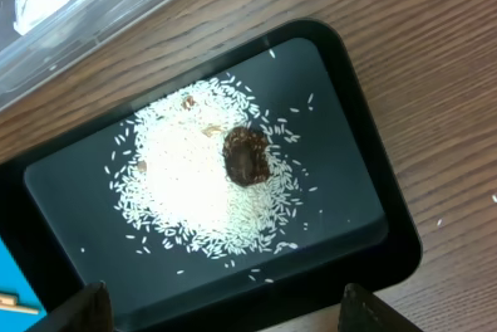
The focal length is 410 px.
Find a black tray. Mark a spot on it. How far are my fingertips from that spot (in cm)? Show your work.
Where the fingertips would meet: pixel (222, 305), depth ≈ 9.5 cm
Black tray: pixel (186, 312), depth ≈ 34.2 cm
Ahead = object depth - fingertip depth = 34.2 - 9.5 = 24.7 cm
Right of the fingertips ≈ -3.1 cm
Down from the fingertips ≈ 9.7 cm
Distance = sqrt(ahead^2 + right^2 + down^2) = sqrt(24.7^2 + (-3.1)^2 + 9.7^2) = 26.7 cm
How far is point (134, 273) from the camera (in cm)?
33.8
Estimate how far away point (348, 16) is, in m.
0.274
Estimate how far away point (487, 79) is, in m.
0.276
